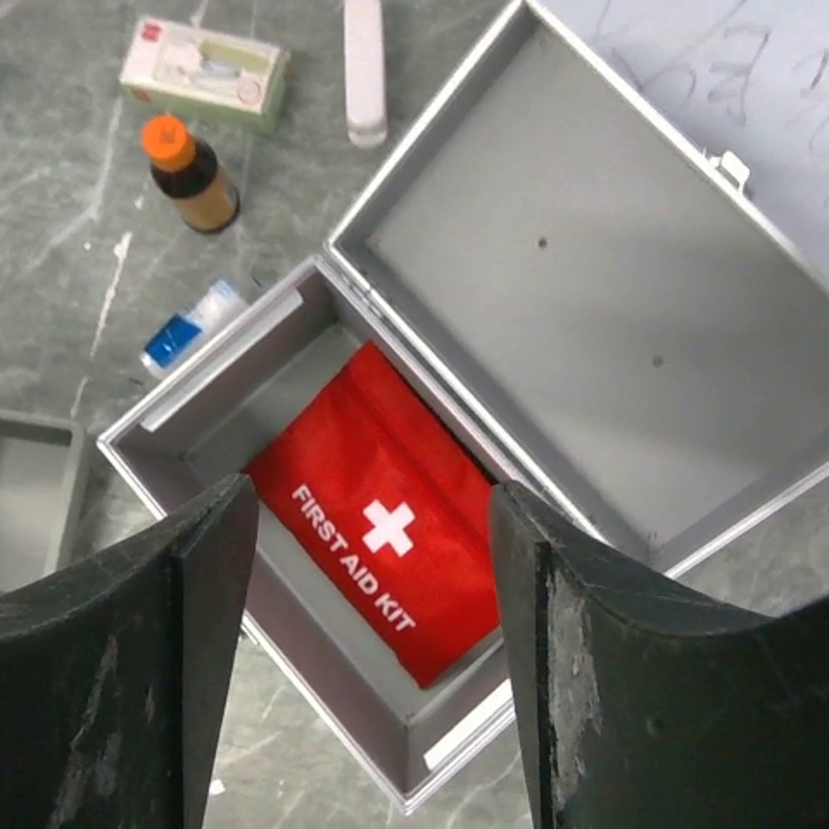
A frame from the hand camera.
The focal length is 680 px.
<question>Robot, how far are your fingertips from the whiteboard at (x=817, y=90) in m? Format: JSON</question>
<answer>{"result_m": 0.423}</answer>
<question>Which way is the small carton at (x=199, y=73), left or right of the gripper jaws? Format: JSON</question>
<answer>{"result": "left"}</answer>
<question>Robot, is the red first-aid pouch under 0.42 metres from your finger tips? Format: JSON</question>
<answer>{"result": true}</answer>
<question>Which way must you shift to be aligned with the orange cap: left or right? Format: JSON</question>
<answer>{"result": "left"}</answer>
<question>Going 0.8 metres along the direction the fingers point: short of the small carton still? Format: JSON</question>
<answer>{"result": false}</answer>
